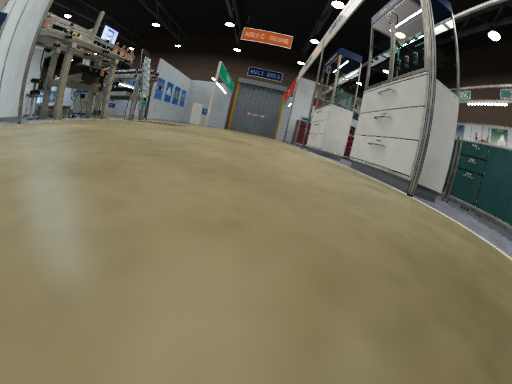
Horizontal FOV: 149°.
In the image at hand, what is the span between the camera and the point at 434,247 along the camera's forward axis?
0.218 m

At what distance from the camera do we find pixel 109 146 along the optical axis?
40.3 centimetres

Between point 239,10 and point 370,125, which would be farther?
point 239,10

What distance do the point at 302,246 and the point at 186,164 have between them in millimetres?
294

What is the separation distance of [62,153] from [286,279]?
1.530ft

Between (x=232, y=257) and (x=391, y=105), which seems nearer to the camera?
(x=232, y=257)

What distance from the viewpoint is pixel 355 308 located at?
0.100m

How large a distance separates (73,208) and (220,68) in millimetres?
8987

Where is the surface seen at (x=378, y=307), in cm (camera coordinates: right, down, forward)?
(8.4, 7.9, 10.0)

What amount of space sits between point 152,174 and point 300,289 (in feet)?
0.845

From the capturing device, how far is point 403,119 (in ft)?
3.262

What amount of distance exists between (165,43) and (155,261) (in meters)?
19.979

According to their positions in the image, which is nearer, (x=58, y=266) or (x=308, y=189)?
(x=58, y=266)

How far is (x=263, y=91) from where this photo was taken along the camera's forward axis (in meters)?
14.087

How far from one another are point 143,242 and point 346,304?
144 millimetres

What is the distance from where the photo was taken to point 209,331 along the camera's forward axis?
2.86 inches

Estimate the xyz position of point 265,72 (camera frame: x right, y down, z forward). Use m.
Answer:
(0.754, -9.483, 13.628)

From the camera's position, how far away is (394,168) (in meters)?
1.068

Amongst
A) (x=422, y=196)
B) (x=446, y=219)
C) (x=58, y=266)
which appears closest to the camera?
(x=58, y=266)

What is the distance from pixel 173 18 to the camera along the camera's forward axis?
9412 mm

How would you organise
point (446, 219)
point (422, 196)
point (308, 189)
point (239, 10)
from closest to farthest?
point (308, 189) < point (446, 219) < point (422, 196) < point (239, 10)

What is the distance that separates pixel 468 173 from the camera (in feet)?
4.339

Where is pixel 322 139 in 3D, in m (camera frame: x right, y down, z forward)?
(0.973, -0.768, 2.697)
